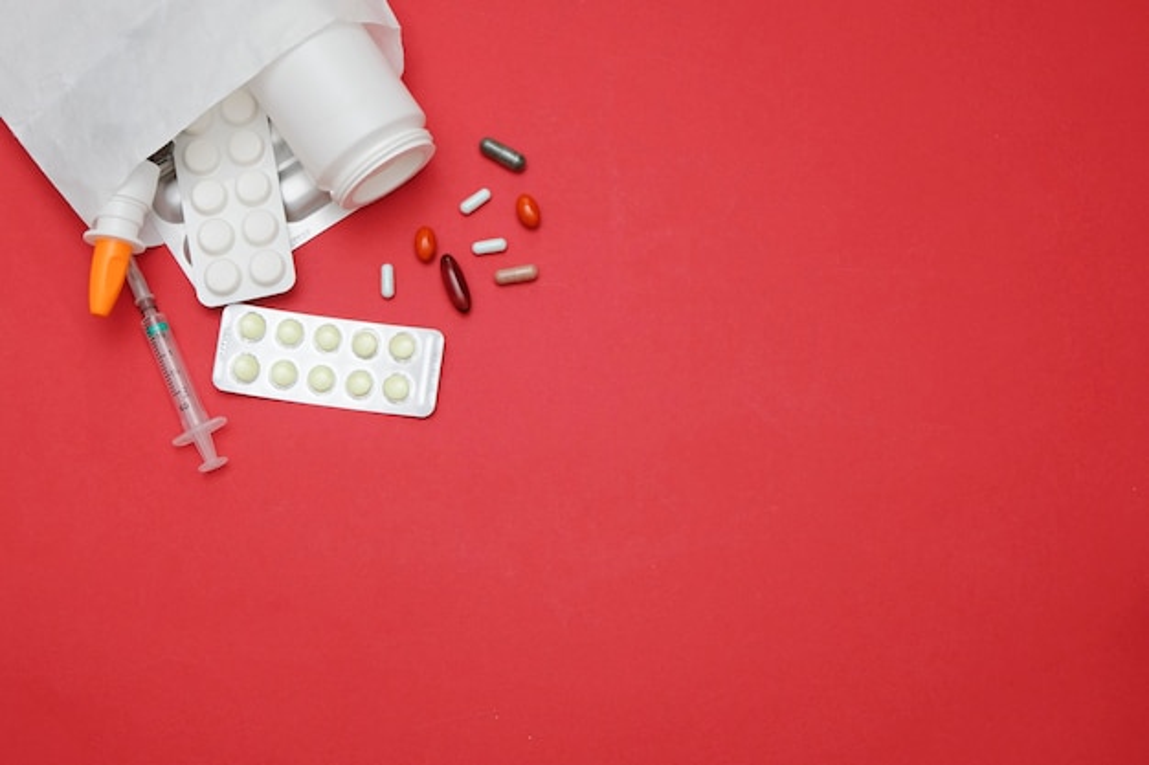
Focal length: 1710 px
Q: Tell me the width of the blister pack of white pill at pixel (x=327, y=360) in the real world. Report lengths in cm. Digits only.
A: 3.9
Q: From where this photo was taken, how far away is the plastic syringe (cm)? Digits only.
A: 73.4
Q: To grasp the white pill bottle, what opening width is needed (cm)? Digits only.
A: 5.3
Q: The plastic syringe — real length (cm)? Digits only.
A: 9.6
Q: How far does the white pill bottle lie from the point of view of this shot (cm)? Digits only.
A: 69.6
Q: Say the depth of the syringe barrel. Report lengths in cm. Digits only.
A: 73.4
Q: In the actual world, the blister pack of white pill at pixel (x=327, y=360) is how far from the white pill bottle at pixel (x=345, y=114) (cm)? Digits only.
A: 11.1
Q: Let's figure out how wide the syringe barrel is. Report lengths in cm. Digits only.
A: 1.0
